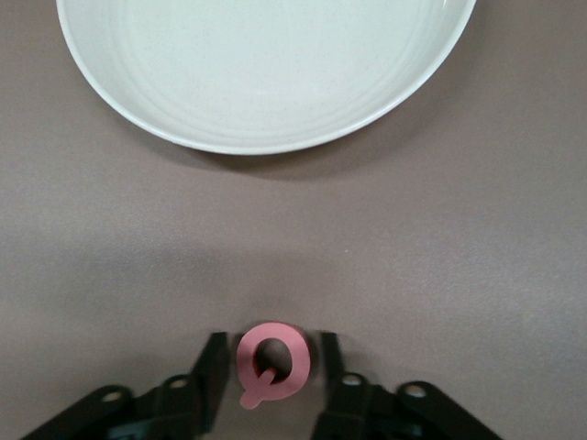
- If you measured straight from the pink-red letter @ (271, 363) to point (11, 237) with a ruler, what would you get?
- Roughly 150 millimetres.
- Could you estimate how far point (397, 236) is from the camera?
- It's 166 millimetres away.
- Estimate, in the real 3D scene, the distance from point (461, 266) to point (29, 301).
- Just about 211 millimetres.
